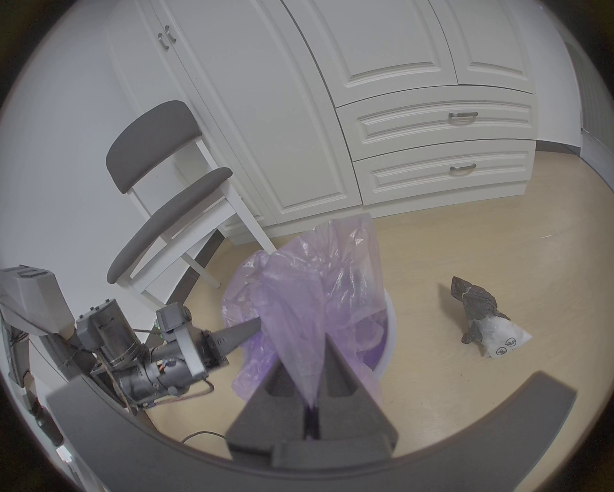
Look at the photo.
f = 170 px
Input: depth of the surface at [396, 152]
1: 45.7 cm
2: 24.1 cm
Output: 1
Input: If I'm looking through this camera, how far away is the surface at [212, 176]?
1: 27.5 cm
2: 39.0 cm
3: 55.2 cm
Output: 1
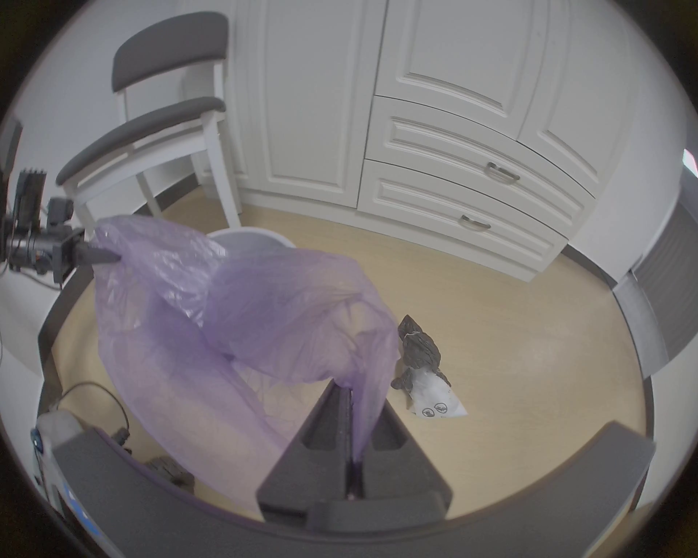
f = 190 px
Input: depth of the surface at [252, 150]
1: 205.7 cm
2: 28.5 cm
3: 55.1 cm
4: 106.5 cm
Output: 3
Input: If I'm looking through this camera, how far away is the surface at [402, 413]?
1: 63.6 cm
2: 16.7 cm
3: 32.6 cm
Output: 3
